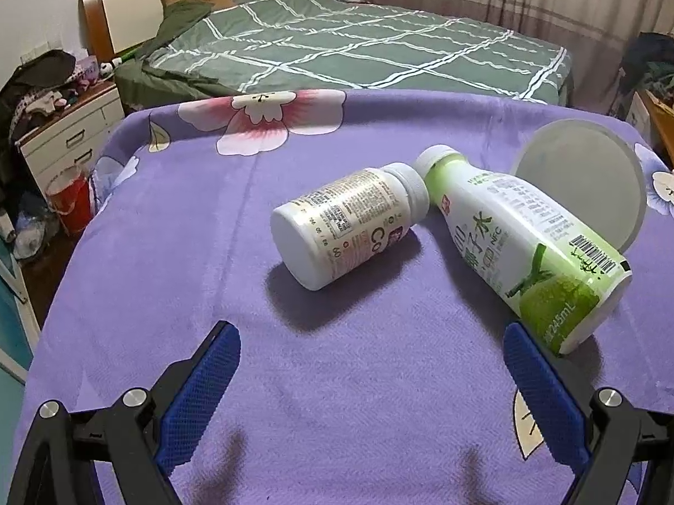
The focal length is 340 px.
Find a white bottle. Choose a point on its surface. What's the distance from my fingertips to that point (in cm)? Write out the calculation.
Where the fingertips would meet: pixel (366, 323), depth ≈ 13.1 cm
White bottle: pixel (348, 224), depth ≈ 16.4 cm
Ahead = object depth − fingertip depth = 16.4 − 13.1 = 3.3 cm
Right of the fingertips ≈ -0.8 cm
Down from the fingertips ≈ -3.9 cm
Straight-line distance = √(ahead² + right² + down²) = √(3.3² + (-0.8)² + (-3.9)²) = 5.2 cm
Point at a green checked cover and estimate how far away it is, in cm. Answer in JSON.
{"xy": [371, 51], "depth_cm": 113.5}
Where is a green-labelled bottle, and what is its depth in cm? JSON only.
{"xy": [527, 246], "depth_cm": 14.8}
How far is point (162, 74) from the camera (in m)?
1.09
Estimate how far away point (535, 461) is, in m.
0.12
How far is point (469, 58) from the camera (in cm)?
113.8
